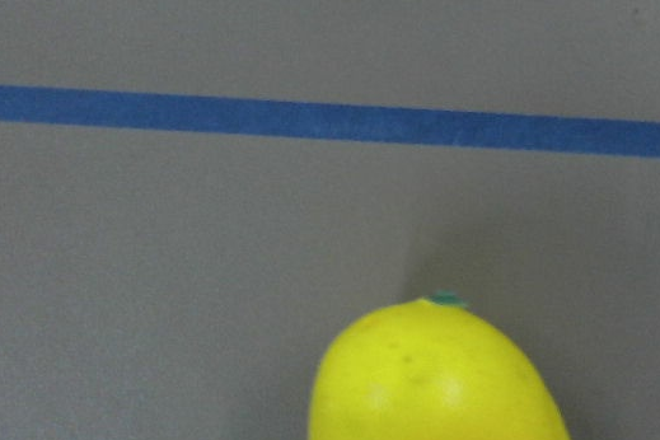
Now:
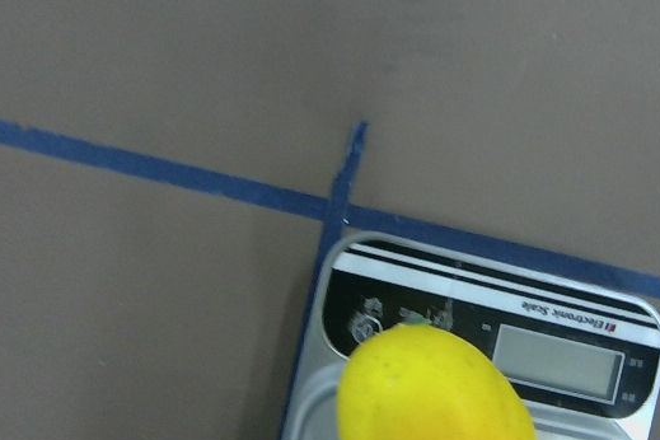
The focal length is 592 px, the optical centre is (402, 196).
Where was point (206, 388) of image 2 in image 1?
out of view
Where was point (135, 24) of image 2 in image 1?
out of view
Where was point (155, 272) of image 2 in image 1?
out of view
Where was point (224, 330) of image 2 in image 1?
out of view
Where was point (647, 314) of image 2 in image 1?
out of view
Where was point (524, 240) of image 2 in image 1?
out of view
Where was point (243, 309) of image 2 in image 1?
out of view
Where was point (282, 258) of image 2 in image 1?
out of view
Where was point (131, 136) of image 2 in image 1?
out of view
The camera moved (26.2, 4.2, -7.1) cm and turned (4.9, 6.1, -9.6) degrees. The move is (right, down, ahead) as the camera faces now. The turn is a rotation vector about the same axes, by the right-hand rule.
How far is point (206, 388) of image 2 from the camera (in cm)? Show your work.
Same point in image 1: out of view, so can't triangulate
Depth by eye ~ 25.1 cm
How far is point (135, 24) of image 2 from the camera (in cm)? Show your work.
Same point in image 1: out of view, so can't triangulate
Depth by eye ~ 24.4 cm
